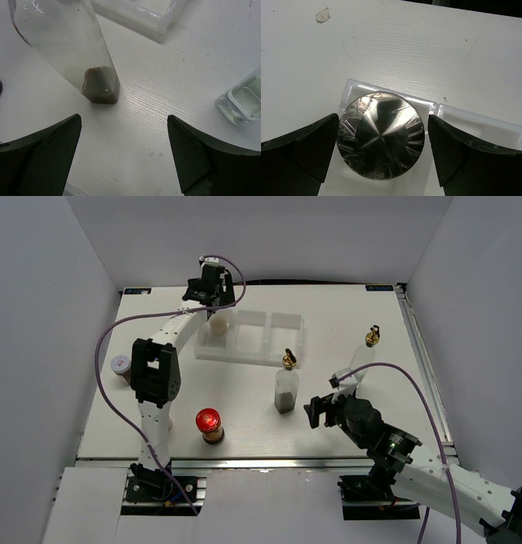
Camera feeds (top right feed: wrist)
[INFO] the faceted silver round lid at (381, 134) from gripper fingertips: 3.0cm
